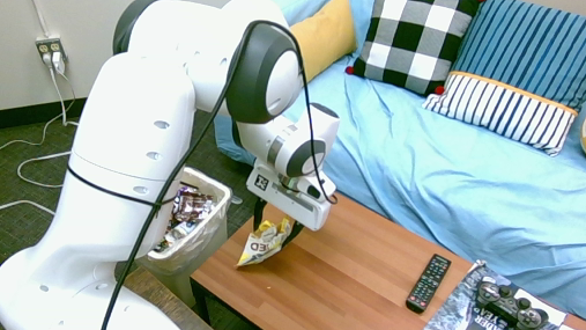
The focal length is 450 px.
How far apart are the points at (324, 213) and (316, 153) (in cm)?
16.9
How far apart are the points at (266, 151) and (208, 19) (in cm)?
41.2
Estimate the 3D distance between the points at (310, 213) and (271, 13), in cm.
52.2
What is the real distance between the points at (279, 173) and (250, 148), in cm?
11.9
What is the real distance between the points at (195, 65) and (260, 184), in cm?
58.8
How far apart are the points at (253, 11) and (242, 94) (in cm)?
15.3
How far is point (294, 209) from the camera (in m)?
1.002
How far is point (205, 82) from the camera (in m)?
0.459
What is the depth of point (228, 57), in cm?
44.3
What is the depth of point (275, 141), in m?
0.841
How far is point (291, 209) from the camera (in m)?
1.005
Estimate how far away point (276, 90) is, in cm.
44.7
